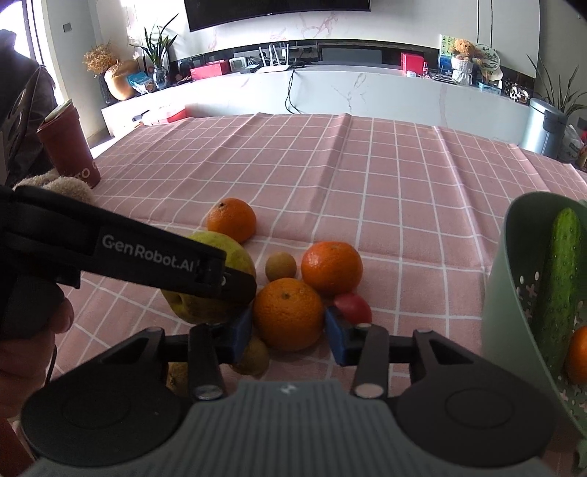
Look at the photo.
Kindly provide the distance between the pink checked cloth at (403, 219) and the pale green perforated bowl at (506, 293). (in centimeters)
15.5
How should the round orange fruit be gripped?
Gently, around its sides
In this image, is the pale green perforated bowl at (506, 293) over 6 cm away from the camera?
Yes.
Is it the case that the plush toy at (62, 187) is closer to the camera than pixel (172, 56)?
Yes.
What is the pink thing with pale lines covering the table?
It is a checked tablecloth.
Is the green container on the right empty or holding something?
Holding something
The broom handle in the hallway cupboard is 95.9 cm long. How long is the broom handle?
The broom handle is 95.9 cm long.
